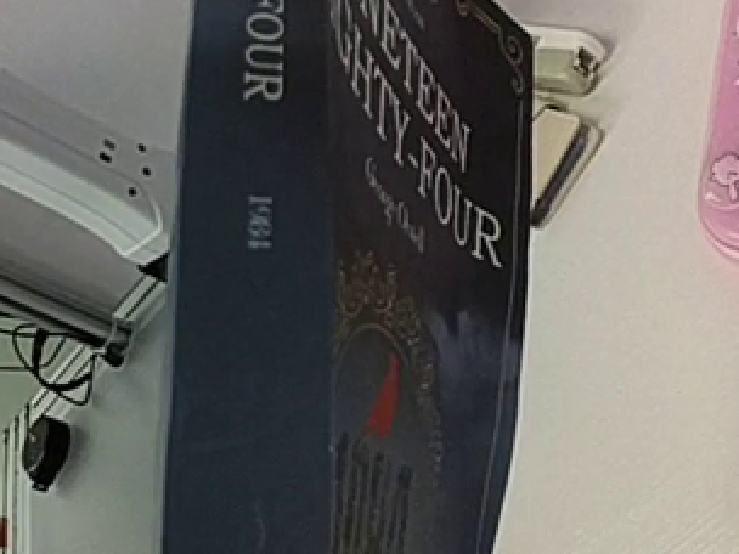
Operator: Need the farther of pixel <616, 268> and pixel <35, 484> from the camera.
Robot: pixel <35, 484>
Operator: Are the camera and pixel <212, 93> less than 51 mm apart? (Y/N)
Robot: N.
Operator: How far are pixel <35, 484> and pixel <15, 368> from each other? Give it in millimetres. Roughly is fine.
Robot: 152
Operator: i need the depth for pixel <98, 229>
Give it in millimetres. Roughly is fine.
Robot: 509
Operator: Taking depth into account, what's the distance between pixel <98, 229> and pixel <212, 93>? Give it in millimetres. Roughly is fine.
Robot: 456
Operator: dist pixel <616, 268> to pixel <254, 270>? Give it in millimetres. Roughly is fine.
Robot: 416
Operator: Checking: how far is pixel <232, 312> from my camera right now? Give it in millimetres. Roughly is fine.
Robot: 74
